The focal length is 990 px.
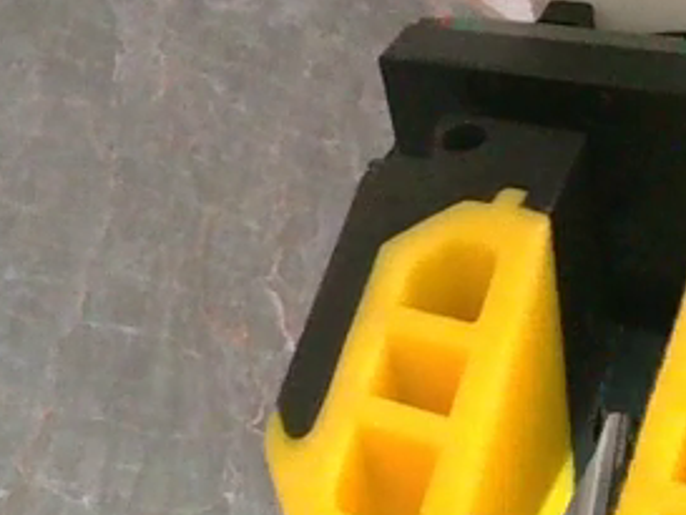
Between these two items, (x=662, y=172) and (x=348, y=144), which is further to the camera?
(x=348, y=144)

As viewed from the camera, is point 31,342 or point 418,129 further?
point 31,342

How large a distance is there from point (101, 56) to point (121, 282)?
0.135 m

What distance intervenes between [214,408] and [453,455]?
1.143ft

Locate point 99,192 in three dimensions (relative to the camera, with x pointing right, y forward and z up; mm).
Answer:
(-114, 480, 31)

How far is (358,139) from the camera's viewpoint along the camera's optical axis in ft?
1.898

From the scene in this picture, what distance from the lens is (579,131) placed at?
0.128 meters

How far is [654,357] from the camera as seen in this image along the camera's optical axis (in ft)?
0.503

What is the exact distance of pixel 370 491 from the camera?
0.116m

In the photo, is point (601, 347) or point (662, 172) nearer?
point (662, 172)

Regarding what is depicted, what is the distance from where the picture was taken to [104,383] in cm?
43.1

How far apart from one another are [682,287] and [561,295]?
1.06 inches

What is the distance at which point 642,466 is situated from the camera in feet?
0.326

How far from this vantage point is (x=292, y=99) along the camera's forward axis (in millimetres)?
571

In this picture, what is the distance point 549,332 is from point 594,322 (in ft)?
0.075

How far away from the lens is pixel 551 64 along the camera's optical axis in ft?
0.427

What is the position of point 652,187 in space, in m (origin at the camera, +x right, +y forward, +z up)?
(0.042, 0.132, 0.010)

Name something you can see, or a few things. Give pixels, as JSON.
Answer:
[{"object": "key", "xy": [601, 463]}]
